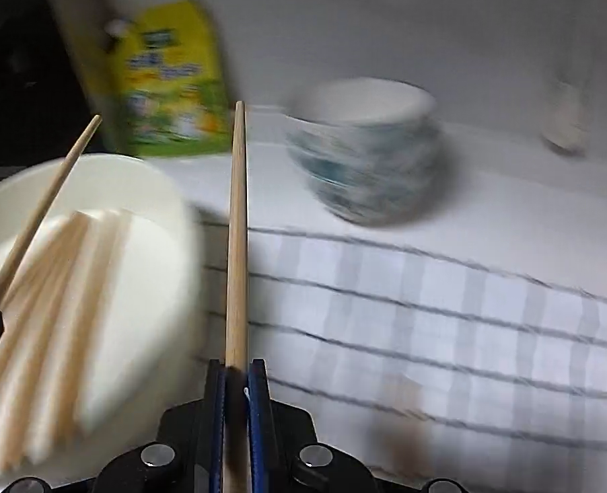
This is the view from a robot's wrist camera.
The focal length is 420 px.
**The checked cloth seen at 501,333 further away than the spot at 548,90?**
No.

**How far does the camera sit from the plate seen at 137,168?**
I'd say 30.5 centimeters.

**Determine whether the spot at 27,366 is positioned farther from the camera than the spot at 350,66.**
No.

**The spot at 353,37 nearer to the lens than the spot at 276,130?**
Yes.

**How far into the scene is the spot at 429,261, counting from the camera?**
It's about 28.6 centimeters away.

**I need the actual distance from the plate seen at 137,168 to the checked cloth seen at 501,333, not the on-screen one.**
I'd say 29.9 centimeters.

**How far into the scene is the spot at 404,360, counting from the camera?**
It's 26.2 centimeters away.

